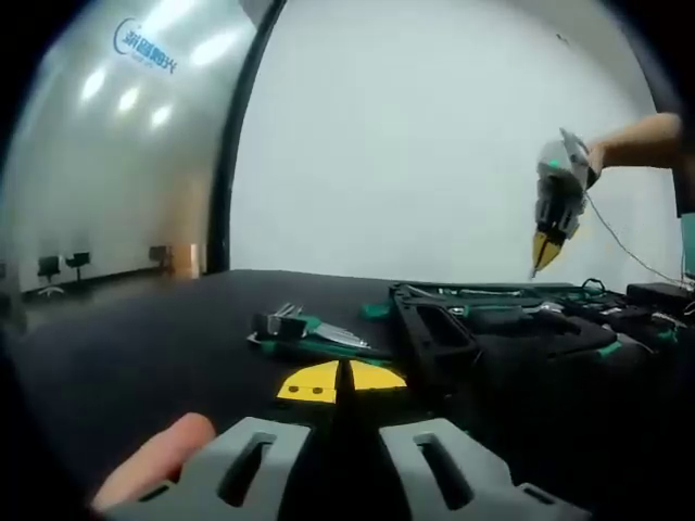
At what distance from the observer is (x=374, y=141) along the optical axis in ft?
1.94

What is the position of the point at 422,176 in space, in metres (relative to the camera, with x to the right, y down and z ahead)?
(0.198, -0.236, 0.593)

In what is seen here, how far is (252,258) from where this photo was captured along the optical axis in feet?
2.14

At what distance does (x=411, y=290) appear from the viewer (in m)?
0.33

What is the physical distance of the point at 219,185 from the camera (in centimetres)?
60.4

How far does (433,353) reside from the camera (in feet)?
0.45

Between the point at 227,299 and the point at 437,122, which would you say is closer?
the point at 227,299

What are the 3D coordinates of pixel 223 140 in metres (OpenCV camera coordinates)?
(-0.414, -0.386, 0.581)

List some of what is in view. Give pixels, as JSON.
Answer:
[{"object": "black table", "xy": [141, 337]}, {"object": "toolbox", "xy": [434, 326]}]

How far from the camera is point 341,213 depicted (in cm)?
62.1

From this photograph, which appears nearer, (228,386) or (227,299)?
(228,386)

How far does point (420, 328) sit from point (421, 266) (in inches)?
18.32

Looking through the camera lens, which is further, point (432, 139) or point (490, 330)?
point (432, 139)

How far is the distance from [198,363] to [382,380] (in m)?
0.16

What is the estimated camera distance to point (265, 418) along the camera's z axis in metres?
0.06

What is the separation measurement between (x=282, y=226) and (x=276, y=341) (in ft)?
1.63

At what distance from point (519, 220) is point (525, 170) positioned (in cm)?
17.6

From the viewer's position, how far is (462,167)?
0.58 m
